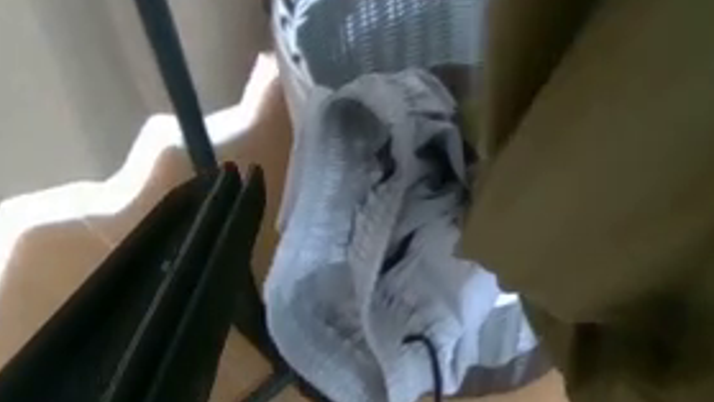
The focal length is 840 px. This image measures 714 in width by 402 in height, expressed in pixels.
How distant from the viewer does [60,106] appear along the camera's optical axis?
97.2cm

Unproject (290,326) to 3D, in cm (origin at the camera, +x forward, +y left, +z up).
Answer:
(55.4, 4.1, -8.0)

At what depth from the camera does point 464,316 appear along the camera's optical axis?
1.683 ft

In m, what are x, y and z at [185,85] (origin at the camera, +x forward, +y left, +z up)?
(0.681, 0.129, 0.088)

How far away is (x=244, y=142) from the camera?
1139 millimetres

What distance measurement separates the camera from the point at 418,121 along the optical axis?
1.522 feet

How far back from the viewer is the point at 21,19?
0.877m

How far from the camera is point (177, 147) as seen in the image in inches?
43.69

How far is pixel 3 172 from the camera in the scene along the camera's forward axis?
1.002 metres

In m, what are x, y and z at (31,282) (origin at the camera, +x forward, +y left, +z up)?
(1.032, 0.366, -0.094)

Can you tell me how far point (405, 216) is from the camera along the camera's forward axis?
18.53 inches

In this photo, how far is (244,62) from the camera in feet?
3.649
